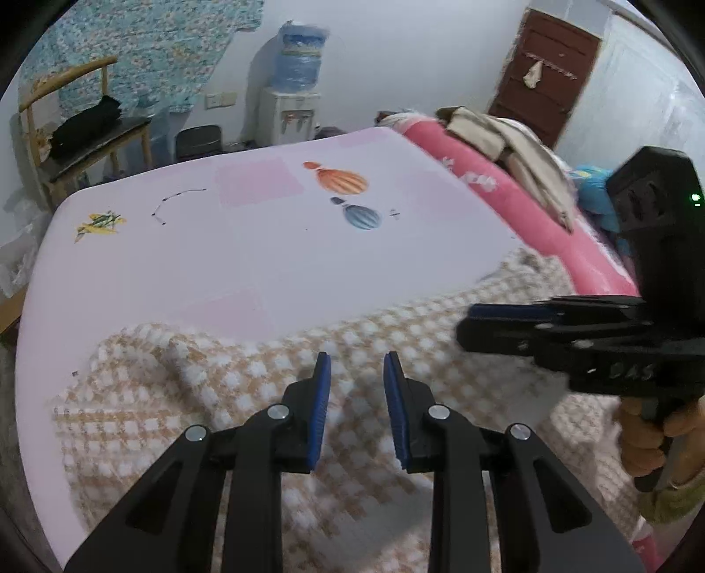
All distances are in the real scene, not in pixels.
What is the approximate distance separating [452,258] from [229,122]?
141.4cm

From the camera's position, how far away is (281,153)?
31.2 cm

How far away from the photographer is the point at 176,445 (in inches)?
2.26

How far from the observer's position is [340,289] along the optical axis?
0.20 metres

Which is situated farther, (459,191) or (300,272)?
(459,191)

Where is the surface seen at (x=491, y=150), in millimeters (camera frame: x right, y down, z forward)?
(241, -253, 374)

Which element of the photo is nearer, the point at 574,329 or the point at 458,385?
the point at 574,329

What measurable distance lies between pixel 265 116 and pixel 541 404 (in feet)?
4.86

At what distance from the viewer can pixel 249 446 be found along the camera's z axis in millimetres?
61

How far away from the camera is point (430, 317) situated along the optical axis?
15.6 centimetres

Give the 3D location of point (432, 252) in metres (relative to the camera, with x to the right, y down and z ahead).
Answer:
(0.075, -0.041, 0.247)

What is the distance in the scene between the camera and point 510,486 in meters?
0.05

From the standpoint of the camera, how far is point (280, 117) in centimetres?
104.9

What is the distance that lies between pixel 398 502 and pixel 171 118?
1.47 meters

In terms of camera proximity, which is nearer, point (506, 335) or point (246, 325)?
point (506, 335)

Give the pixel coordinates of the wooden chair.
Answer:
(135, 126)

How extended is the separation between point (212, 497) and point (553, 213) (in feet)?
1.61

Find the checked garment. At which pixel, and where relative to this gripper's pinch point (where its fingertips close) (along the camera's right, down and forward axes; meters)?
[375, 353], offset (0.012, -0.006, 0.004)

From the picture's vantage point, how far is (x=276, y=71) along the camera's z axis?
35.76 inches
